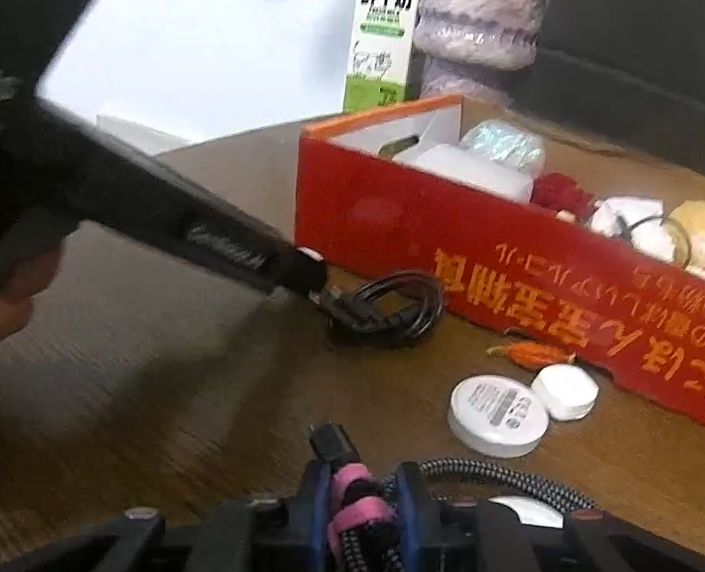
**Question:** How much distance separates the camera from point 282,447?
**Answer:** It's 19.7 cm away.

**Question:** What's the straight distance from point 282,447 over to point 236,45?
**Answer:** Approximately 80.4 cm.

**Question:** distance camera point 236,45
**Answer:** It's roughly 84.6 cm from the lens.

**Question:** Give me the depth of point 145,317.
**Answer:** It's roughly 25.6 cm from the lens.

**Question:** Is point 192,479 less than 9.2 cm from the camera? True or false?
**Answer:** False.

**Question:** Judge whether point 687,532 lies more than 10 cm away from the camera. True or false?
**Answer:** True.

